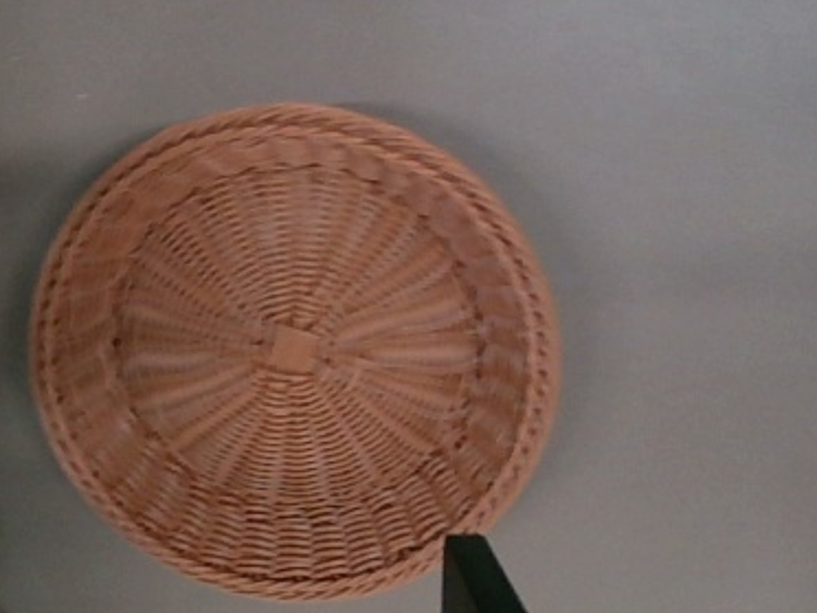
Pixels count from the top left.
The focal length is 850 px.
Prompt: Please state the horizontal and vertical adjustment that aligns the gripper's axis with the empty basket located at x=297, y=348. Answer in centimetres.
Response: 0.7cm right and 5.7cm down

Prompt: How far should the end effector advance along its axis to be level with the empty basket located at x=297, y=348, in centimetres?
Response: 34.4cm

